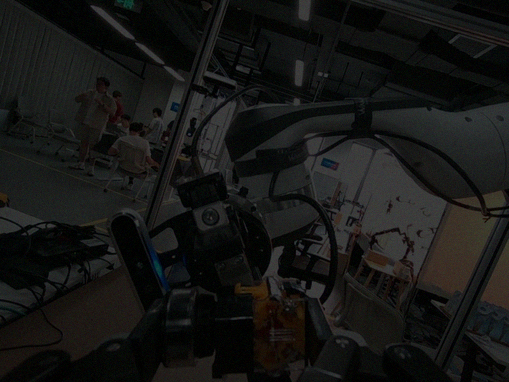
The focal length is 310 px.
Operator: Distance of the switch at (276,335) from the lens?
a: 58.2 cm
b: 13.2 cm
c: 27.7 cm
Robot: b
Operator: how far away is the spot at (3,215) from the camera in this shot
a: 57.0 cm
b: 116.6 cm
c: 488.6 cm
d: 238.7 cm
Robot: b
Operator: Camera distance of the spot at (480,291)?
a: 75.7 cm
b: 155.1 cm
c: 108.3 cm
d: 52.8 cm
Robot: c
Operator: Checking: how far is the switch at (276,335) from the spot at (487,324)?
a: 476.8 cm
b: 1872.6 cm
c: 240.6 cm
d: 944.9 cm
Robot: c
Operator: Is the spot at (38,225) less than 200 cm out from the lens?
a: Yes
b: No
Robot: a
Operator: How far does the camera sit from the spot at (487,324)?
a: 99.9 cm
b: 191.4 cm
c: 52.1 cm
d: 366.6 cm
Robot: b
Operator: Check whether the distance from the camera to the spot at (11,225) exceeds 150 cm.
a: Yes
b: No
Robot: b
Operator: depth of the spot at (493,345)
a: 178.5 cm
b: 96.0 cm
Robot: a
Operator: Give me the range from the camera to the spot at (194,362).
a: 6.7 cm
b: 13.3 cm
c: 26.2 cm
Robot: b
